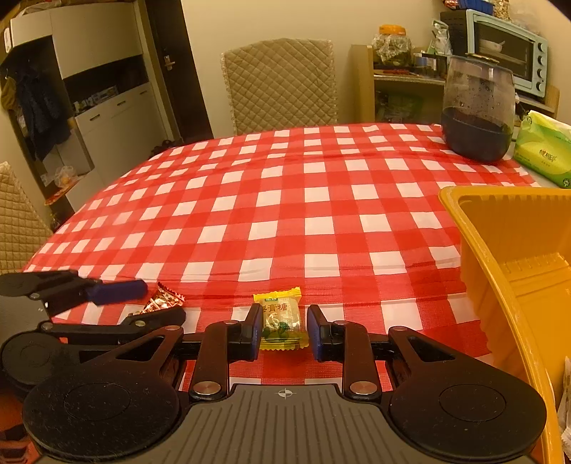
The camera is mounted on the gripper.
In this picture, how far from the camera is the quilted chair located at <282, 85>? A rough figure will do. 89 centimetres
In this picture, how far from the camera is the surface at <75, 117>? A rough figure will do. 141 centimetres
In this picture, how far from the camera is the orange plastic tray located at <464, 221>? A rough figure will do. 14 centimetres
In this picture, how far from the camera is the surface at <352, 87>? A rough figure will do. 102 centimetres
